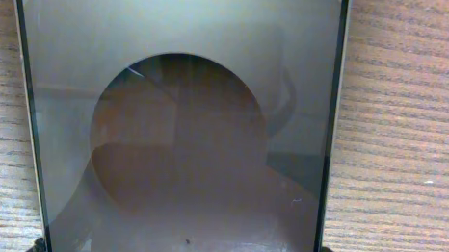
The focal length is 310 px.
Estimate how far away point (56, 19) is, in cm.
7.8
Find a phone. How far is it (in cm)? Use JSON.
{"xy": [183, 70], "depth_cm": 8.4}
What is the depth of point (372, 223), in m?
0.120
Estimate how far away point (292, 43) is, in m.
0.085
